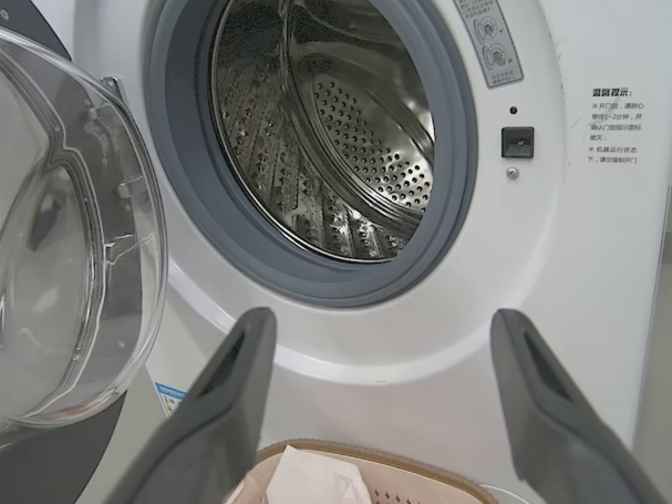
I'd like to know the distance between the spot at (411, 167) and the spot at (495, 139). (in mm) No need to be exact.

About 464 mm.

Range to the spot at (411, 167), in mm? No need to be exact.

About 866 mm.

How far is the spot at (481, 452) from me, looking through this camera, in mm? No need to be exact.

About 516 mm.

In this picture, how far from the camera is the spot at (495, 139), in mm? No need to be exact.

About 405 mm.

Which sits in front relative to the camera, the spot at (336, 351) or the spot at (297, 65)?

The spot at (336, 351).

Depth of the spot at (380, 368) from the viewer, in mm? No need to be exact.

About 558 mm.

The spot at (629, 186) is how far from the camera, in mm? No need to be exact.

About 350 mm.

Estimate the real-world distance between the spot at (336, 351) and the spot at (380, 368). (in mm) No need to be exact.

About 55 mm.

